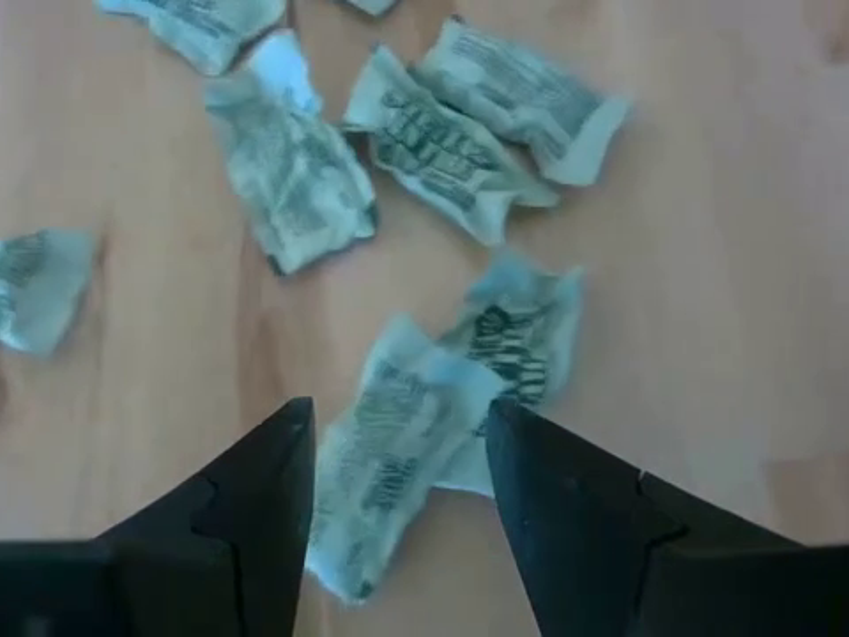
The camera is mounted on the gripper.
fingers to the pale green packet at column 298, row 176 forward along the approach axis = 0.048 m.
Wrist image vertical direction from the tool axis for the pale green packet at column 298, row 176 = Up.
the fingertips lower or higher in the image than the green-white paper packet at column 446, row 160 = Lower.
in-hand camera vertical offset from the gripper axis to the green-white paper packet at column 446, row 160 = 0.045 m up.
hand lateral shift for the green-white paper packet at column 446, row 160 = 0.012 m right.
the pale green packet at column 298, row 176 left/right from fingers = 0.024 m left.
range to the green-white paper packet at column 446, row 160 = 0.136 m.
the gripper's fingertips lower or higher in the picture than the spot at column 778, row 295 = Lower.
